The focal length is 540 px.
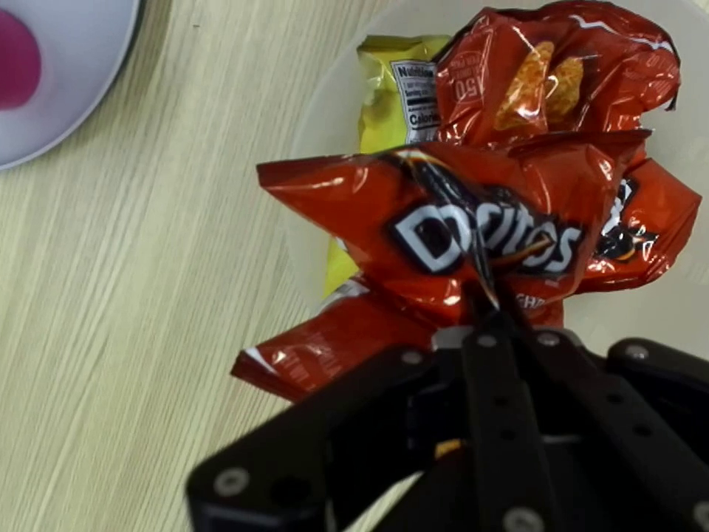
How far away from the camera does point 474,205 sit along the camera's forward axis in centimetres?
14.0

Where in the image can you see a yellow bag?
(380, 111)

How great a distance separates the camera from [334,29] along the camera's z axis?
0.971 ft

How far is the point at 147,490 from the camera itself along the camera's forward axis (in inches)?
15.75

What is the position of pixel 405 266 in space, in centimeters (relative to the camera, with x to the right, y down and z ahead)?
(1.4, 0.0, 14.9)

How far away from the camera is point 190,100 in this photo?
1.053ft

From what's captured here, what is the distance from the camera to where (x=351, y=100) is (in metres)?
0.303

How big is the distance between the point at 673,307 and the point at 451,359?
231 millimetres

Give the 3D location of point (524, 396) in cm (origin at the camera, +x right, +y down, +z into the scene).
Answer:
(3.2, 2.4, 9.9)

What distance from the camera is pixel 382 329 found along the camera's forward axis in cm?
15.6

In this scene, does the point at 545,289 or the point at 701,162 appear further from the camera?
the point at 701,162

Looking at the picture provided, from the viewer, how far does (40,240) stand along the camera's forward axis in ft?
1.190

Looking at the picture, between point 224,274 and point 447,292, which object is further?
point 224,274

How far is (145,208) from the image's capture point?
34.4cm

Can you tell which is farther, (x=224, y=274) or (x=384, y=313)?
(x=224, y=274)

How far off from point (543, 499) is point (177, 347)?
12.84 inches

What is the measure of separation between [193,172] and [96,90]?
2.70 inches

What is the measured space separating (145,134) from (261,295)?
0.387 ft
